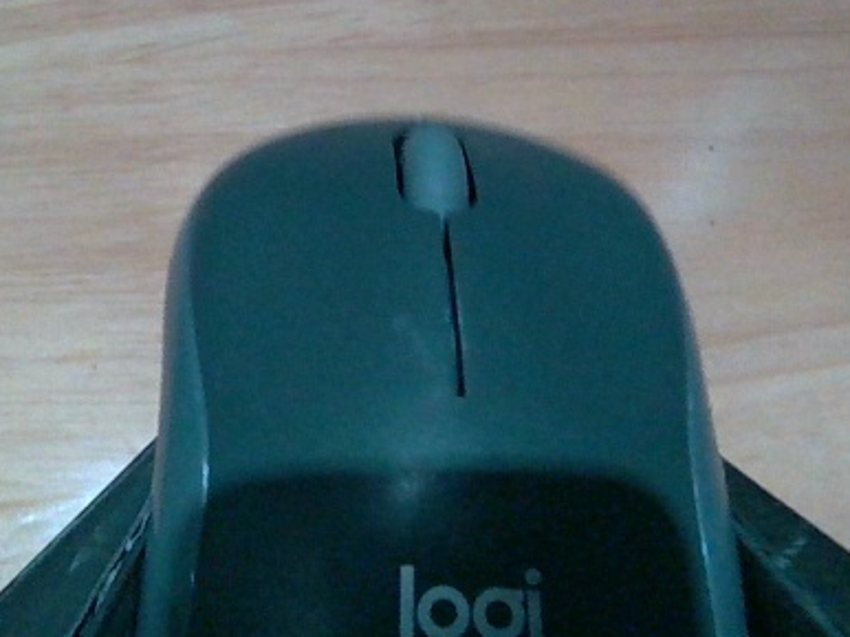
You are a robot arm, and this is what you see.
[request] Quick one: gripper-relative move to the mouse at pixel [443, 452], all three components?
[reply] 0.1 cm right, 1.8 cm up, 1.9 cm back.
